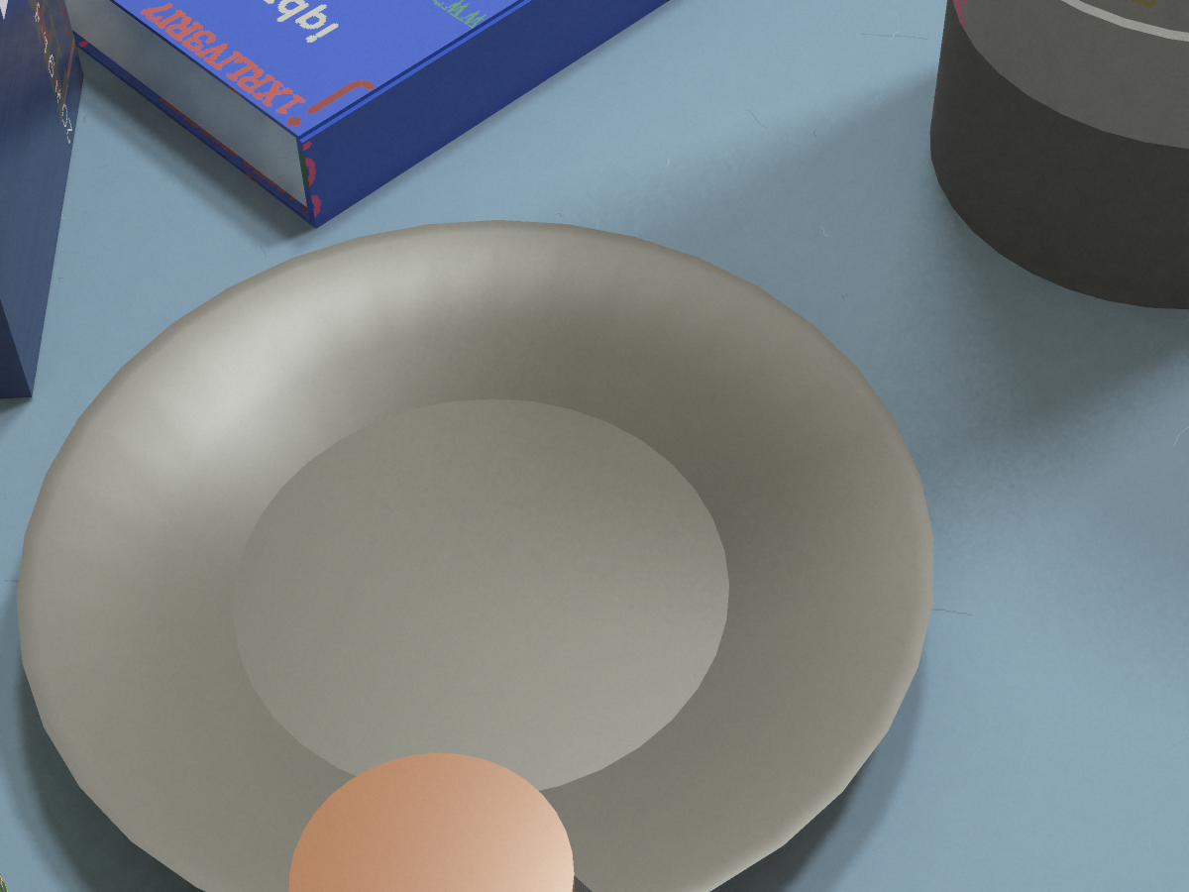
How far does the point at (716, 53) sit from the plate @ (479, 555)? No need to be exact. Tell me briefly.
About 144 mm apart.
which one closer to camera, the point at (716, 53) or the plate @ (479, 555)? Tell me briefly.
The plate @ (479, 555), I think.
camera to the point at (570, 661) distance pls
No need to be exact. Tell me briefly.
About 354 mm from the camera.
